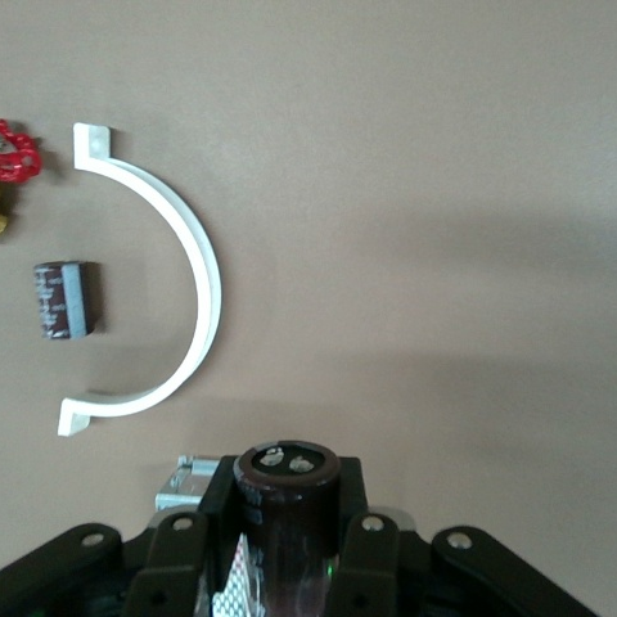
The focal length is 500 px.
how far away is the capacitor at (61,279) from the camera in this shot
=> 300 millimeters
Guess the length of the capacitor at (61,279).
=> 47 millimeters
How far would I have to move to get from the capacitor at (61,279) to the red handwheel at (3,154) in a straight line?
=> 75 millimeters
